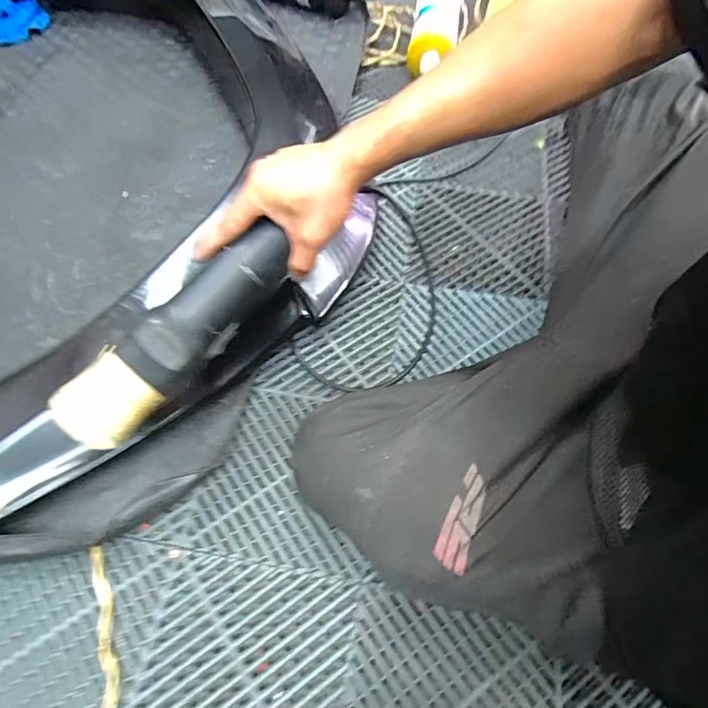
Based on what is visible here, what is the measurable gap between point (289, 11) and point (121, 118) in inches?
16.07

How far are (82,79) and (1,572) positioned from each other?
846 millimetres

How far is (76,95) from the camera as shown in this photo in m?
0.829

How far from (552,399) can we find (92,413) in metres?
0.393

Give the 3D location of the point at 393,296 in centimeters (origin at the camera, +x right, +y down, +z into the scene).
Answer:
(5.5, -7.8, 65.8)

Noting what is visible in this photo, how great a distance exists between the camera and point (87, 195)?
28.36 inches

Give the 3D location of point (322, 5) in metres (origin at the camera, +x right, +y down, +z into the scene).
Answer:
(-0.063, -0.662, 0.922)

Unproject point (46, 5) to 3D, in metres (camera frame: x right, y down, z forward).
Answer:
(-0.603, -0.678, 0.920)

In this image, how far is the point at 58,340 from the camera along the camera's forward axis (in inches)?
23.37

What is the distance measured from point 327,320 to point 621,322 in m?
0.342

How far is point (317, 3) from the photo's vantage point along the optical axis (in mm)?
922

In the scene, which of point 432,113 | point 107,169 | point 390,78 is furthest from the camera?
point 390,78

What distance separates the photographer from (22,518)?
466mm

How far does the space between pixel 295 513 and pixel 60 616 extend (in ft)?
0.851

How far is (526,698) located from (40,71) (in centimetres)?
121.9

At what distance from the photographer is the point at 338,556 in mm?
490

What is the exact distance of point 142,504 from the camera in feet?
1.547

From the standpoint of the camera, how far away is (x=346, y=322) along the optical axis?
632mm

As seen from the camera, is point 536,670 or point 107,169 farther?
point 107,169

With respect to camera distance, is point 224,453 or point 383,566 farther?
point 224,453

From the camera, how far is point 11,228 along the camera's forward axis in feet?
2.205

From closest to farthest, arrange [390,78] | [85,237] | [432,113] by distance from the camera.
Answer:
1. [432,113]
2. [85,237]
3. [390,78]

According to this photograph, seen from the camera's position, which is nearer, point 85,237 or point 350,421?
point 350,421
